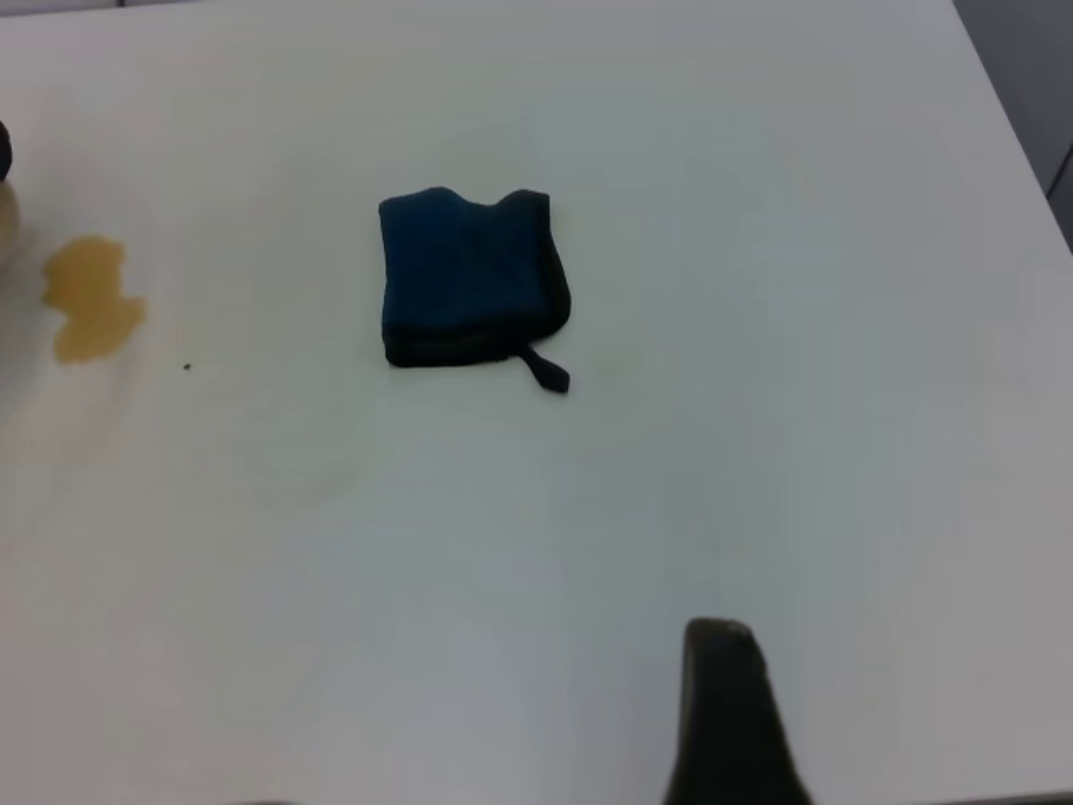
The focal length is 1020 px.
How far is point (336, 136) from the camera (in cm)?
69.0
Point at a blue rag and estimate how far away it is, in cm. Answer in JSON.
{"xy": [470, 277], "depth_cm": 59.7}
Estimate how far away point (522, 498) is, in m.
0.534
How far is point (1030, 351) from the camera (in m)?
0.574
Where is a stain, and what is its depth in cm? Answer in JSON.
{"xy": [93, 301], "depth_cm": 61.7}
